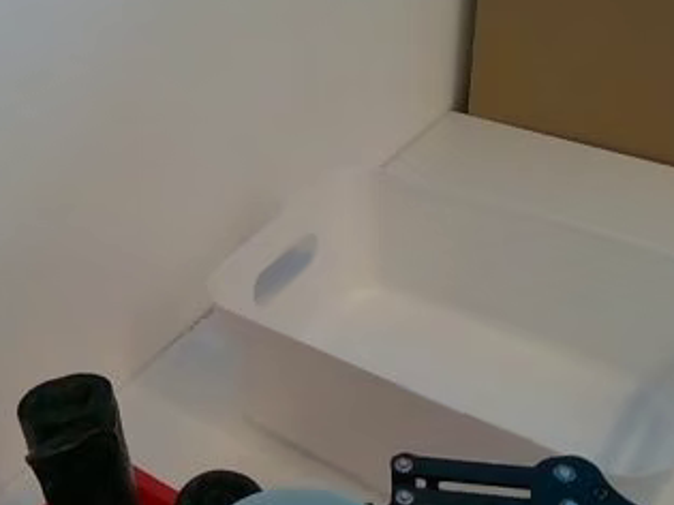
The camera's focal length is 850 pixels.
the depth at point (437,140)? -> roughly 90.0 cm
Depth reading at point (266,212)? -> roughly 72.2 cm
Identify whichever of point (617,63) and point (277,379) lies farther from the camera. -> point (617,63)
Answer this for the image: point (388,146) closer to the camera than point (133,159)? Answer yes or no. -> no
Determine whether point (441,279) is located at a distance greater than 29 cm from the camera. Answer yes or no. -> yes
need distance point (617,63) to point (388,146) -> roughly 22.6 cm
